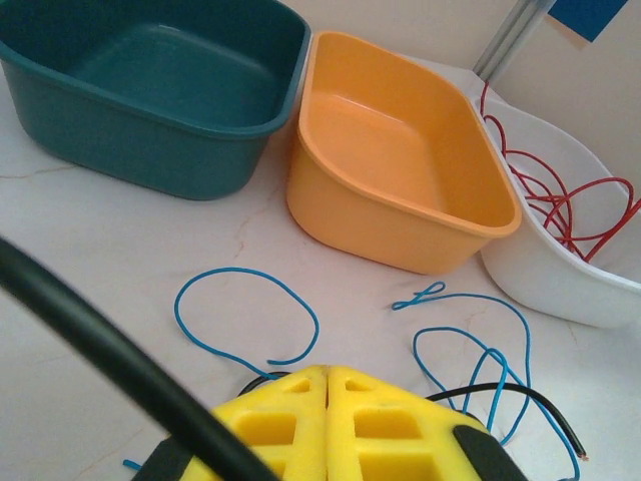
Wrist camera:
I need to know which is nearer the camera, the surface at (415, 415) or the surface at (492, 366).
The surface at (415, 415).
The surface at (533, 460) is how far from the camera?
~218 millimeters.
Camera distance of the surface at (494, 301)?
~298 millimeters.
